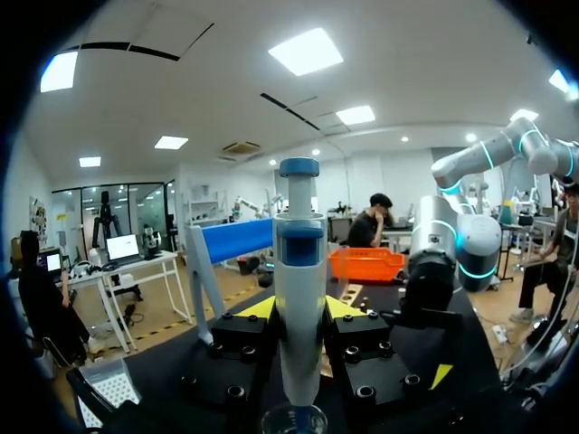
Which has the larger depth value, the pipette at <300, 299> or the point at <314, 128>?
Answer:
The point at <314, 128> is farther.
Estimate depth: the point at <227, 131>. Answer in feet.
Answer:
Around 10.1 feet.
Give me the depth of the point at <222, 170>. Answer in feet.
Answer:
16.6 feet, roughly.
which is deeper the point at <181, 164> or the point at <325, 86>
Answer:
I think the point at <181, 164>.
